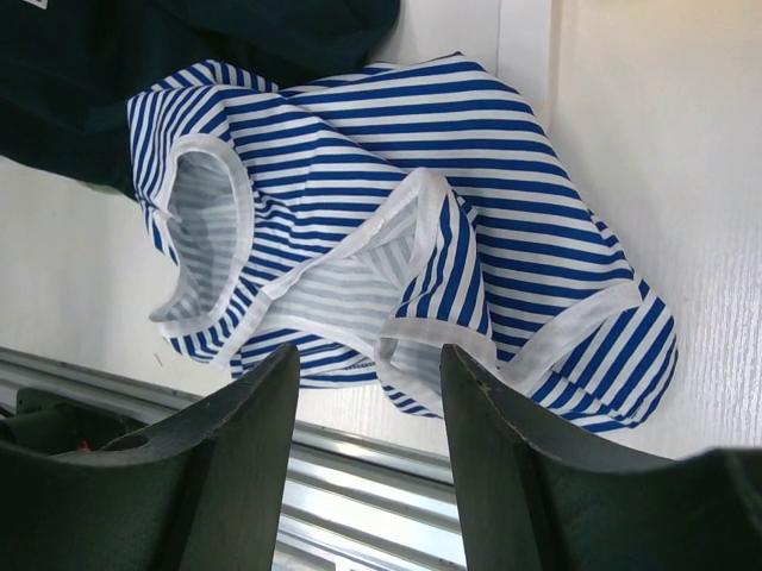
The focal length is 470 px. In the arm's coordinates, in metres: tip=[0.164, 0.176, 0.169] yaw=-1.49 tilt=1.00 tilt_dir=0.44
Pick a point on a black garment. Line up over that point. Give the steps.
Black garment: pixel (77, 56)
Spot straight below the gripper: (436, 340)
Gap right in the image ≈ -0.295 m
Gap up in the image ≈ 0.205 m
Image right, in the arm's axes = (cos(yaw), sin(yaw)) = (cos(-1.49), sin(-1.49)) = (0.081, -0.997)
Image up, in the arm's axes = (-sin(yaw), cos(yaw)) = (0.997, 0.081)
Move = gap right * image right + gap up * image up = -0.295 * (0.081, -0.997) + 0.205 * (0.997, 0.081) = (0.180, 0.311) m
New position = tip + move = (0.164, 0.176) + (0.180, 0.311) = (0.344, 0.487) m
Distance to move = sqrt(0.180^2 + 0.311^2) = 0.359 m
Already lined up (within 0.02 m)? 0.359 >= 0.02, so no
